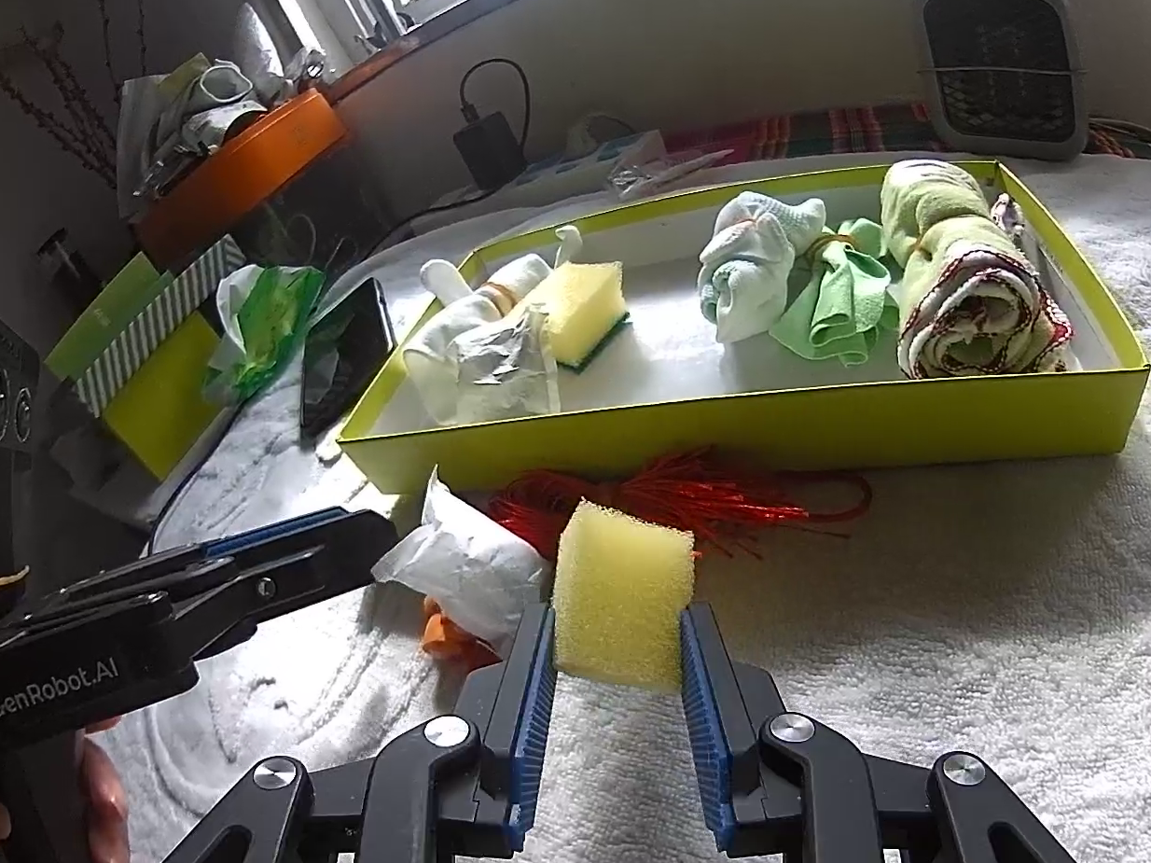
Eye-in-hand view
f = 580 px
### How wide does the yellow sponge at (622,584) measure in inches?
1 inch

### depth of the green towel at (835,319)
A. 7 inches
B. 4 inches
A

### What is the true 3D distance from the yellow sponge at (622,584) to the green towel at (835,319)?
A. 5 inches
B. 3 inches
A

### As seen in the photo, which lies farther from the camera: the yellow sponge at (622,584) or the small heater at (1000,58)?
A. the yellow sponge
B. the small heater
B

